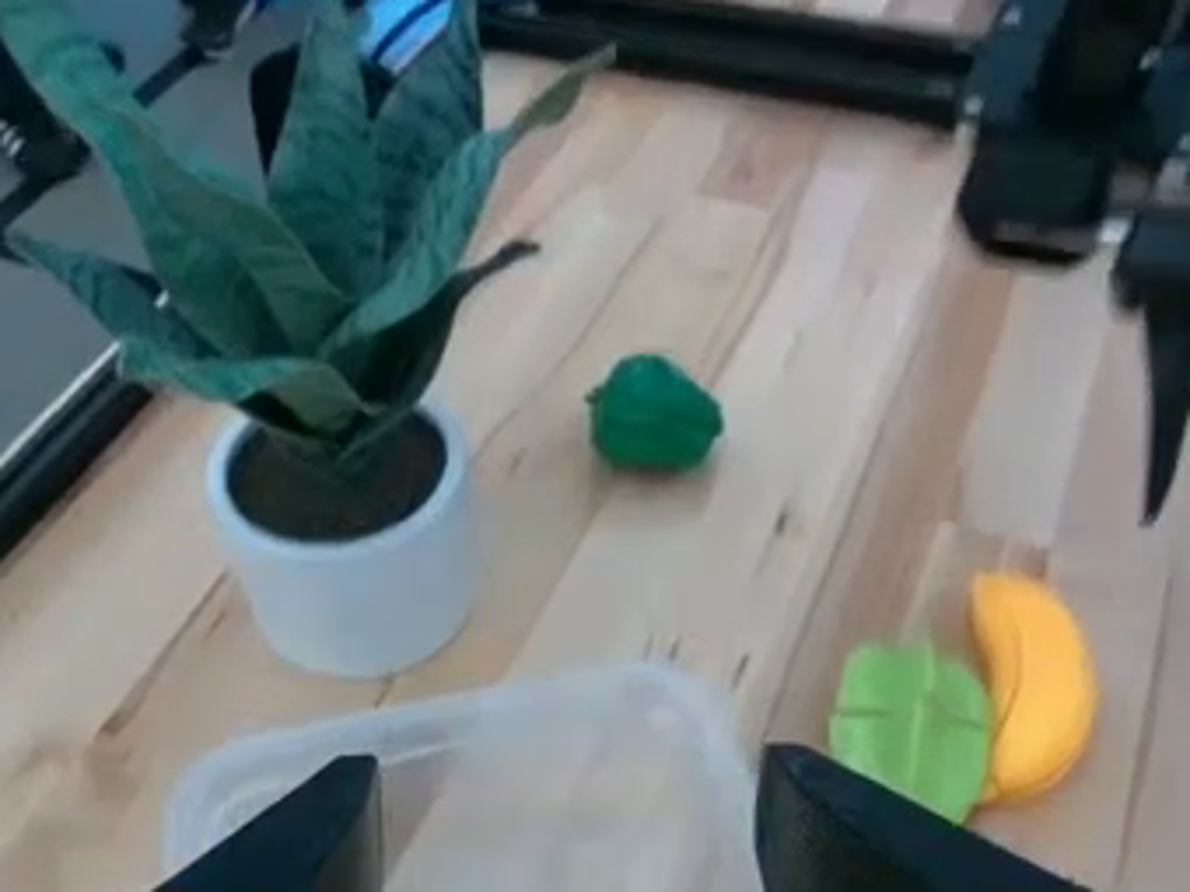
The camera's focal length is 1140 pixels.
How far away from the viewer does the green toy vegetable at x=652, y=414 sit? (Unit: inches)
18.5
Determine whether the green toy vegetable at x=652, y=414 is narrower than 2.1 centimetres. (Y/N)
N
